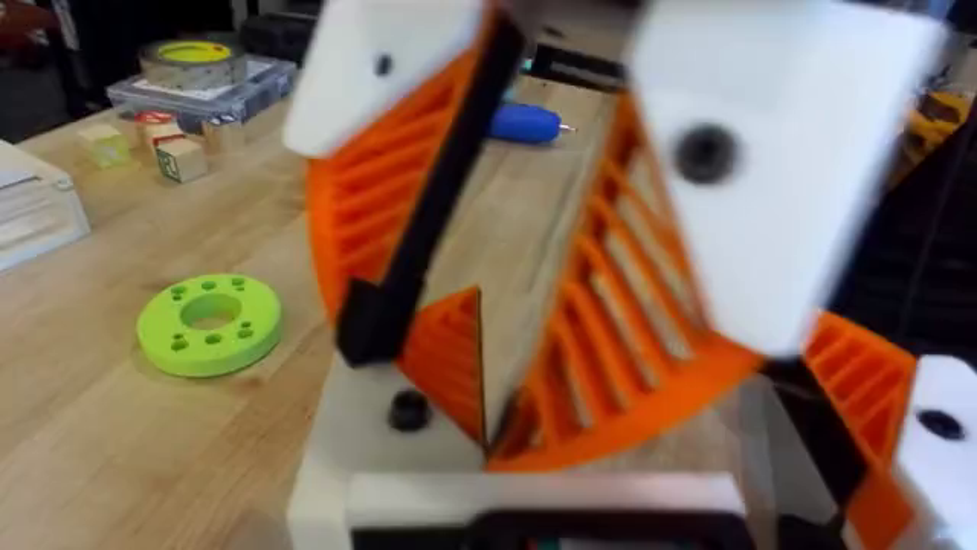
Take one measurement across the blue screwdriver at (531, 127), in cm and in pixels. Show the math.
Actual size ≈ 4.4 cm
Endpoints: (530, 142), (534, 106)
Size in pixels = sqrt((534 - 530)^2 + (142 - 106)^2) = 36 px
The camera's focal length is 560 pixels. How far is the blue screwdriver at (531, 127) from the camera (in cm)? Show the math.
Distance = focal length * actual size / size in pixels = 560 * 4.4 / 36 = 68.4 cm
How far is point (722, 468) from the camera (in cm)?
34.6
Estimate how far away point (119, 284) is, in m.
0.413
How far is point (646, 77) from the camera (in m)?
0.106
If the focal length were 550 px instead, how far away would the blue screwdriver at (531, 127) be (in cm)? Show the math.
Distance = focal length * actual size / size in pixels = 550 * 4.4 / 36 = 67.2 cm
